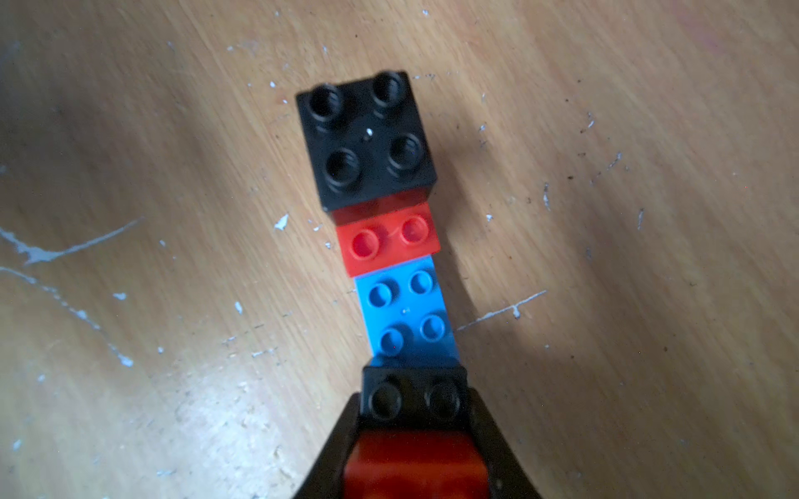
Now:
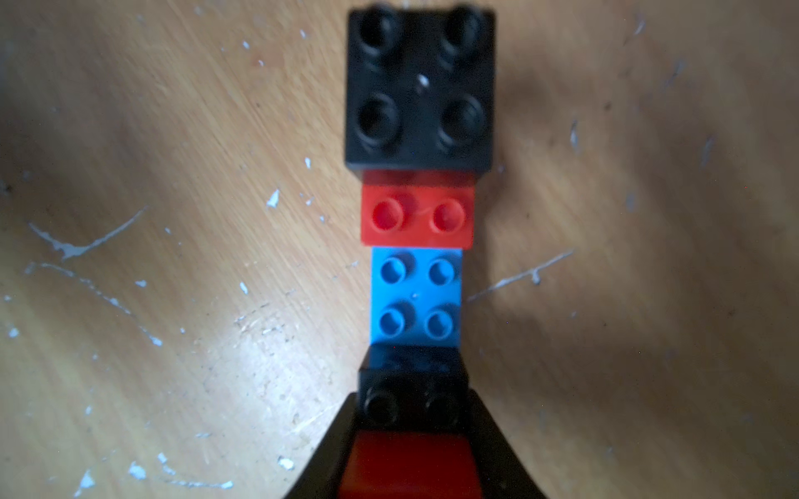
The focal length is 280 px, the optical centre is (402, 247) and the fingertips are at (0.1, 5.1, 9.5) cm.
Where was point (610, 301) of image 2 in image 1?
[576, 336]
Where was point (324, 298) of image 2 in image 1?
[322, 321]
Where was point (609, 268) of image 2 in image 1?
[575, 307]
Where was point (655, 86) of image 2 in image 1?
[603, 167]
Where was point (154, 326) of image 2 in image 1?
[126, 344]
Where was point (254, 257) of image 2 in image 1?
[255, 277]
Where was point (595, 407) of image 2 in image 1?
[566, 434]
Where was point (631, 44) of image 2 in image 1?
[585, 134]
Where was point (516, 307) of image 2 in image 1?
[500, 338]
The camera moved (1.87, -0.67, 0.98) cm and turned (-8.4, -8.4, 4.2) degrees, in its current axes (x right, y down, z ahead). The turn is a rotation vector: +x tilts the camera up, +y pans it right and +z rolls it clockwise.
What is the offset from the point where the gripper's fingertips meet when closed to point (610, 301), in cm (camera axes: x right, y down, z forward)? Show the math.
Match in image 1: (576, 336)
Lens distortion: small
Corrected for the turn = (576, 336) rotated by (8.4, 8.4, -4.2) degrees = (637, 284)
Parallax in x = 637 - 610 = 27 px
Pixels from centre = 637 - 402 = 235 px
Depth = (focal length · move right - pixels from centre · move ahead) / parallax = (280 · 1.87 - 235 · 0.98) / 27 = (523.6 - 230.3) / 27 = 293.3 / 27 = 10.9 cm
Right of the camera = (x - centre x) · depth / focal length = (610 - 402) · 10.9 / 280 = 8.1 cm
Down from the camera = (y - centre y) · depth / focal length = (301 - 247) · 10.9 / 280 = 2.1 cm
From the fingertips = (right, down, depth) - fingertips = (8.1, 2.1, 10.9) - (0.1, 5.1, 9.5) = (8.0, -3.0, 1.4) cm
Between the fingers? no
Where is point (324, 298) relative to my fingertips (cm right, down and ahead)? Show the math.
Match in image 1: (322, 321)
Lens distortion: small
Corrected for the turn = (322, 321) rotated by (8.4, 8.4, -4.2) degrees = (370, 281)
Parallax in x = 370 - 324 = 46 px
Pixels from centre = 370 - 402 = -32 px
Depth = (focal length · move right - pixels from centre · move ahead) / parallax = (280 · 1.87 - (-32) · 0.98) / 46 = (523.6 - (-31.36)) / 46 = 554.96 / 46 = 12.1 cm
Right of the camera = (x - centre x) · depth / focal length = (324 - 402) · 12.1 / 280 = -3.4 cm
Down from the camera = (y - centre y) · depth / focal length = (298 - 247) · 12.1 / 280 = 2.2 cm
From the fingertips = (right, down, depth) - fingertips = (-3.4, 2.2, 12.1) - (0.1, 5.1, 9.5) = (-3.5, -2.9, 2.6) cm
Between the fingers? no
